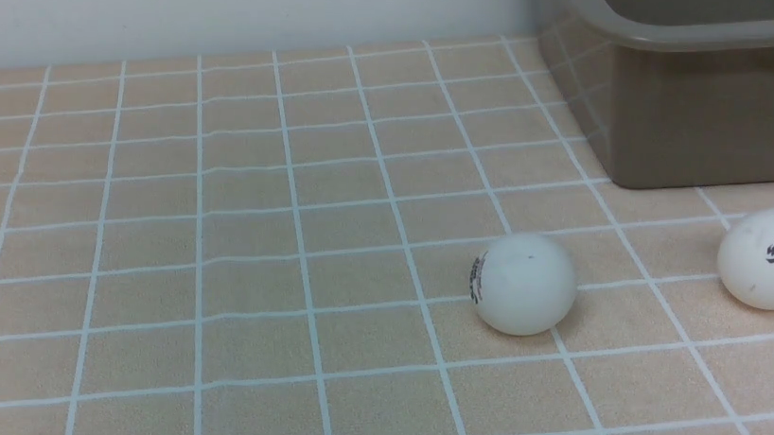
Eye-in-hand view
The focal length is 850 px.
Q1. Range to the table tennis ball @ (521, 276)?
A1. 320mm

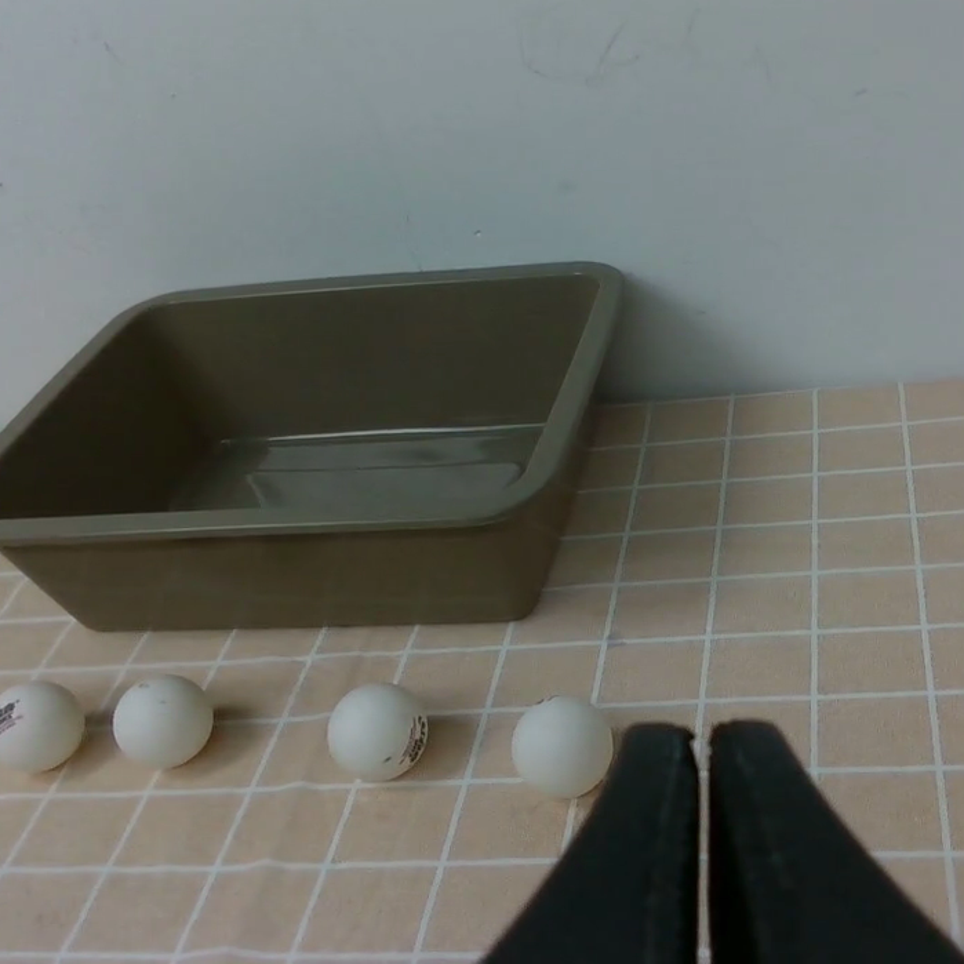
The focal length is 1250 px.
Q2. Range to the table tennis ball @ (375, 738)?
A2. 502mm

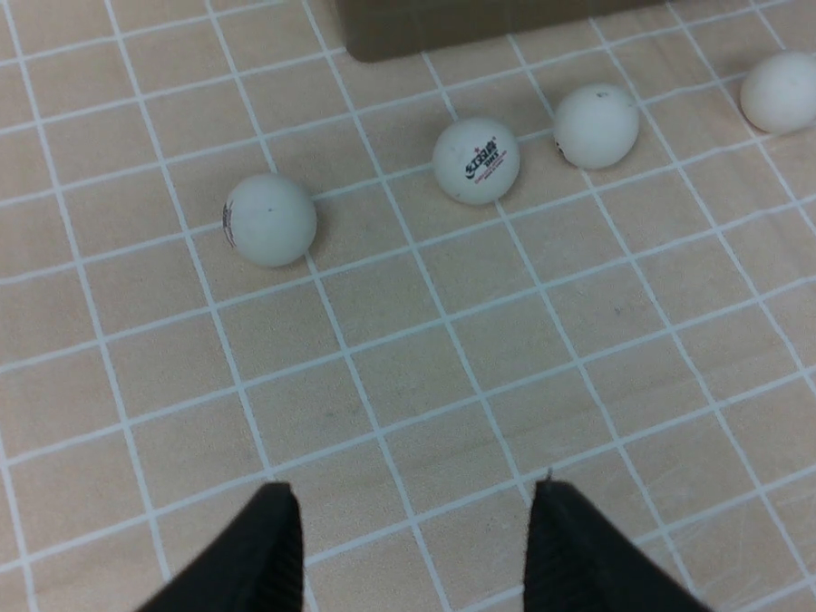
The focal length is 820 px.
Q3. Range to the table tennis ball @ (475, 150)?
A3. 360mm

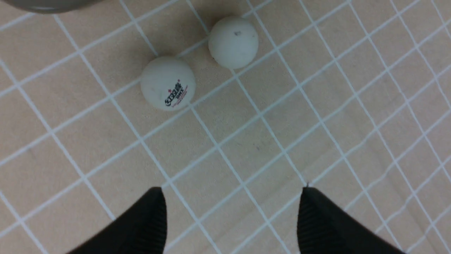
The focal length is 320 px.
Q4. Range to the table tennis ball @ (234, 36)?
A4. 236mm

